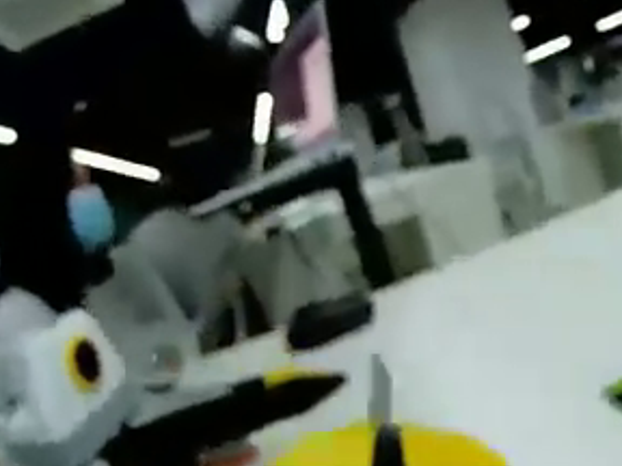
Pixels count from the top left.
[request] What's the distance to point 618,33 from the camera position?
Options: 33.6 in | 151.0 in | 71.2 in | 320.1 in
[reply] 151.0 in
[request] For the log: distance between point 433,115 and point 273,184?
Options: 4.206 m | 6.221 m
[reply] 4.206 m
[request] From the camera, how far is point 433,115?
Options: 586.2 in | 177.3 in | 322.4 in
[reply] 177.3 in
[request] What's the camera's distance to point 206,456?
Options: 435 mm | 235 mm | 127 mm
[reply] 235 mm
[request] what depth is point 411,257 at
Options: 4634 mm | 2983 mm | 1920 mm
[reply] 1920 mm
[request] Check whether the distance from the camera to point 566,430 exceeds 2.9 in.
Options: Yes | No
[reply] Yes
